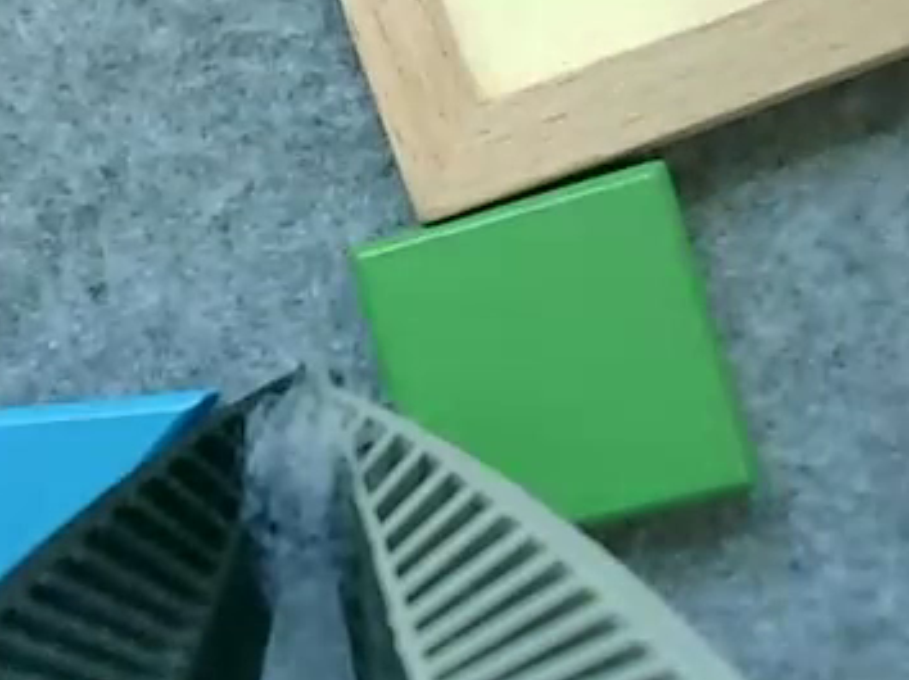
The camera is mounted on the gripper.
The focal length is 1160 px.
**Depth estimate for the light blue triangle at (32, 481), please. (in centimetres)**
12.9

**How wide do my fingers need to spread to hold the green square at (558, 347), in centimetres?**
3.3

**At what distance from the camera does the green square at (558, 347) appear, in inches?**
4.7

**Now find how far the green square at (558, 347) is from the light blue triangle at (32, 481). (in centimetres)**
6.0

